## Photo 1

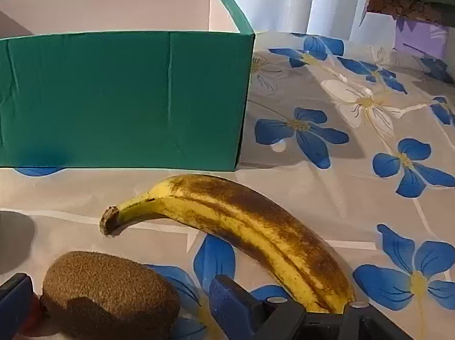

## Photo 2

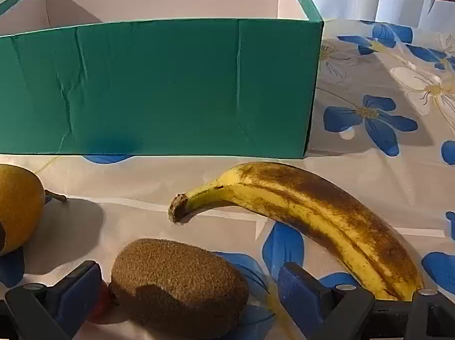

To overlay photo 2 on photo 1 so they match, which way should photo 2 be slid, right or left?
left
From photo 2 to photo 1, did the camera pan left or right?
right
